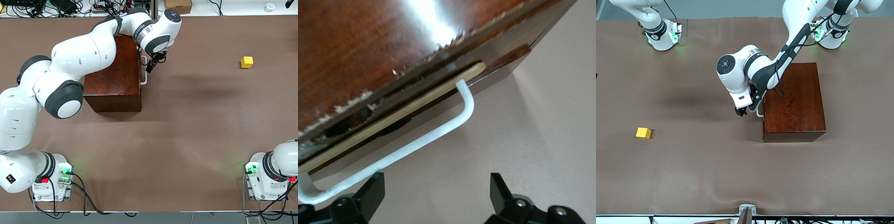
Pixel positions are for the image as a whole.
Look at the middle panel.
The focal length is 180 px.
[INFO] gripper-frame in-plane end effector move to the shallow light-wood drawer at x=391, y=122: Left: 3.5 cm, then up: 5.8 cm
